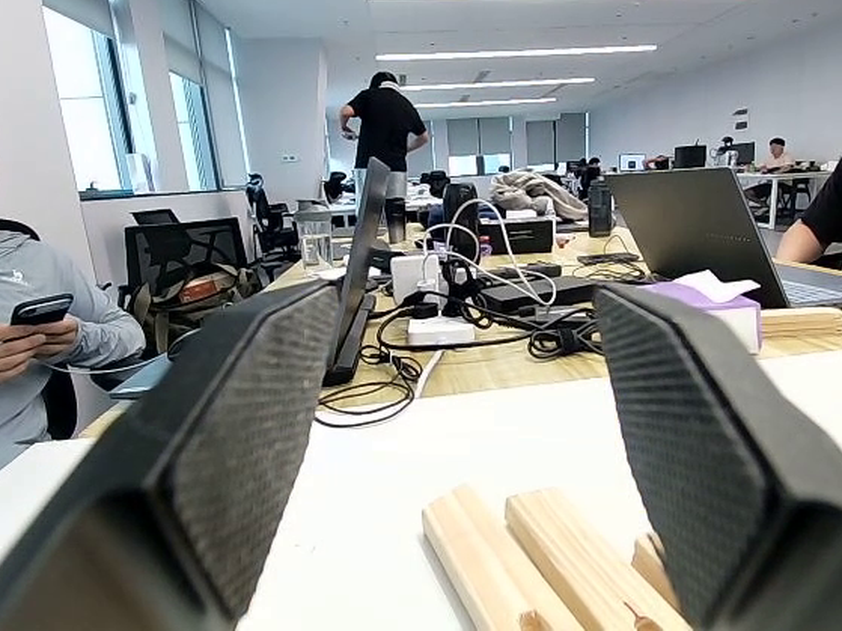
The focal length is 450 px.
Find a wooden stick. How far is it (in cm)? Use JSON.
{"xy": [609, 597], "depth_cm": 21.4}
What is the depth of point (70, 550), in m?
0.043
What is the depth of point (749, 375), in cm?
6.0
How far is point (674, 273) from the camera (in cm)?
89.8
